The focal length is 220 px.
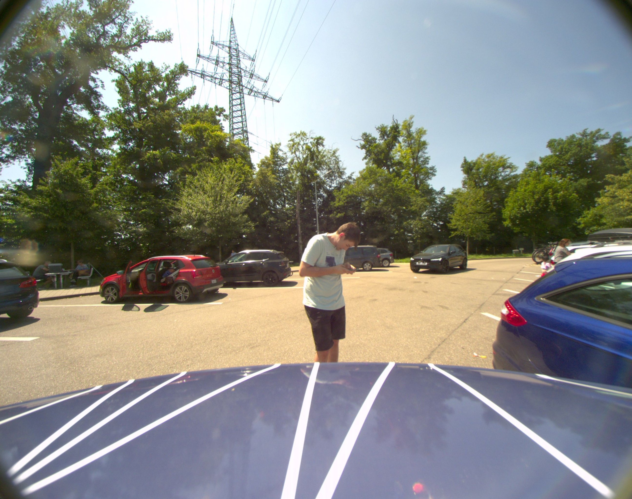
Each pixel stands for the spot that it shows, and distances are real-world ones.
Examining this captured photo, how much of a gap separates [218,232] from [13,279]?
11485 millimetres

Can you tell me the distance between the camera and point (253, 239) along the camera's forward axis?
848 inches

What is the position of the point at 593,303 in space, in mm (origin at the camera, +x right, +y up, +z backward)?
(1693, -315, -1360)

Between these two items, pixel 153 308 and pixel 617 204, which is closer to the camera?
pixel 153 308

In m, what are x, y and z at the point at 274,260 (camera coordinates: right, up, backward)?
(-1.87, -0.36, -9.63)

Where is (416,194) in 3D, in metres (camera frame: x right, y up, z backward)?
(13.67, 7.93, -30.59)

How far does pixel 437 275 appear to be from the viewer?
1227 centimetres

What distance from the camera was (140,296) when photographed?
633cm

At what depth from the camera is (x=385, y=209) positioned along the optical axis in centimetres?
2707

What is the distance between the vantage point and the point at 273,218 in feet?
78.1

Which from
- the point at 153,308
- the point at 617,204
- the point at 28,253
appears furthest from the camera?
the point at 28,253

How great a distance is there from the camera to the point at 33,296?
18.2ft

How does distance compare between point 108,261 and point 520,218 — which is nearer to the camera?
point 108,261

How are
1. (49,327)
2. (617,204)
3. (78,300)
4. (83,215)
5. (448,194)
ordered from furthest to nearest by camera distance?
(448,194) → (617,204) → (83,215) → (78,300) → (49,327)

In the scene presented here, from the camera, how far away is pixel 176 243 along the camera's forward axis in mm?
20392

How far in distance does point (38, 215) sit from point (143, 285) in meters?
10.4

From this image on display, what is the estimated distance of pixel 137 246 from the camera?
62.6ft

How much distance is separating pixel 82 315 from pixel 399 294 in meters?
9.72

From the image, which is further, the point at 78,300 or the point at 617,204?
the point at 617,204

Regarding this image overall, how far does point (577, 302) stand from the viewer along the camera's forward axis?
143 cm

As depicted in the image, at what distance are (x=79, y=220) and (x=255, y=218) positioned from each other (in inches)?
543

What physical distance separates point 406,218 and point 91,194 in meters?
29.5

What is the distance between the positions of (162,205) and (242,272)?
1726cm
